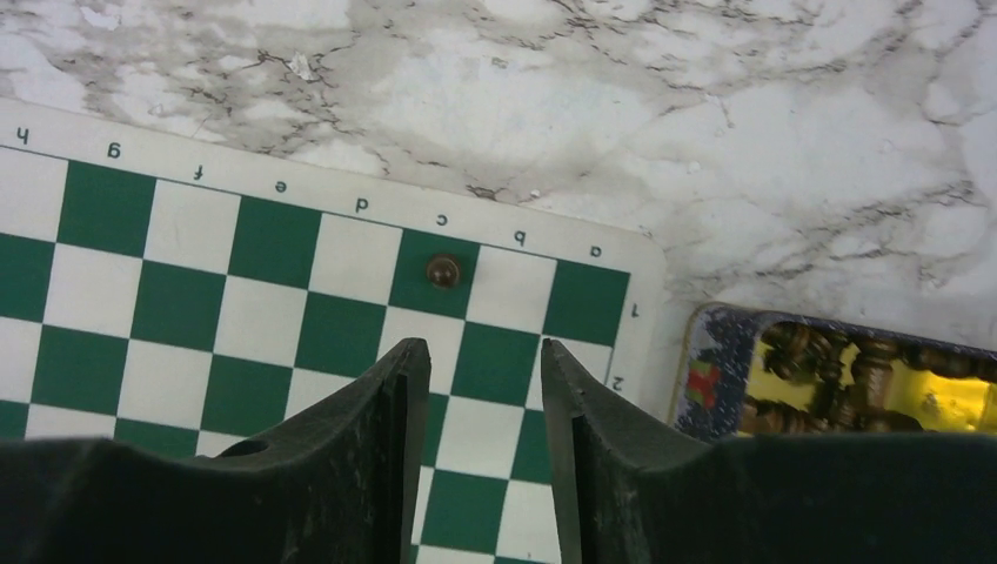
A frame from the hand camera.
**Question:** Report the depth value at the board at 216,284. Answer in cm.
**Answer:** About 23.3cm.

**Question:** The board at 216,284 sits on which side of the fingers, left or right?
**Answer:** Left.

